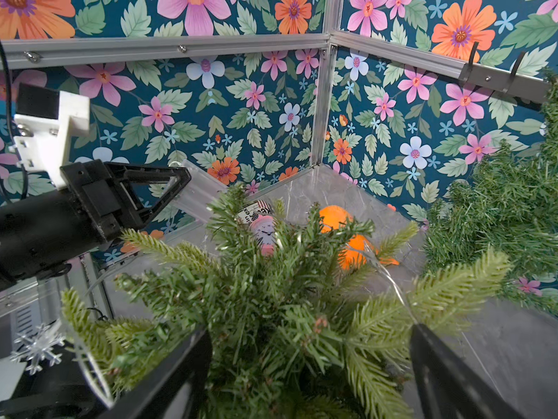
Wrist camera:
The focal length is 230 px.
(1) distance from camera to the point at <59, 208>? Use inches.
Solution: 8.3 inches
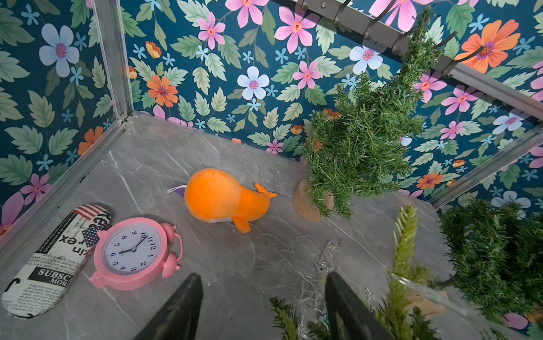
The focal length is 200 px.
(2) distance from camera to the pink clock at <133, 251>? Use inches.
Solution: 13.0 inches
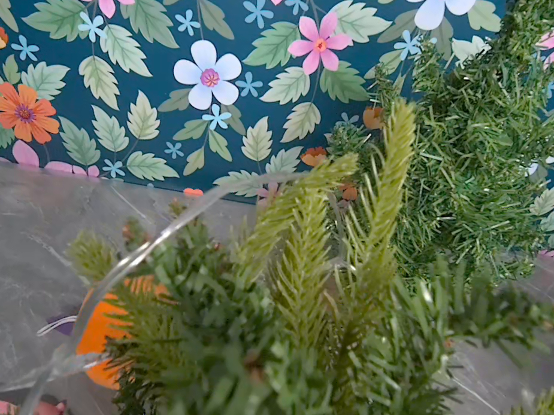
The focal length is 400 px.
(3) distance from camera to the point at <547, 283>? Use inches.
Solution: 27.6 inches
